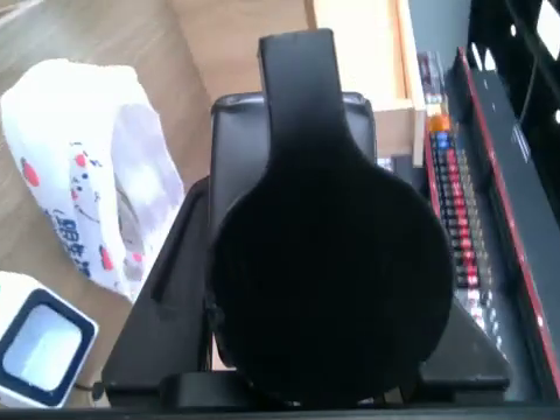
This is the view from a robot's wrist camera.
- From where the camera stands, is the spot at (2, 303) or the spot at (133, 128) closer?
= spot at (2, 303)
- Which is the more distant of the spot at (118, 26) and the spot at (76, 81)?
= spot at (118, 26)
- Work out how far the spot at (8, 63) is from the camera's viewpoint. (Unit: inches)
= 14.2
- Depth estimate for the spot at (106, 267), please. (Unit: inches)
= 16.3
- How far from the camera would you say the spot at (142, 124) is in inches?
= 19.9
- Could you tell me how far apart the spot at (106, 267) and the spot at (142, 124) really are in inches?
= 8.1
- Estimate the distance that separates the spot at (133, 128) and the spot at (8, 63). (Unit: inches)
= 6.5
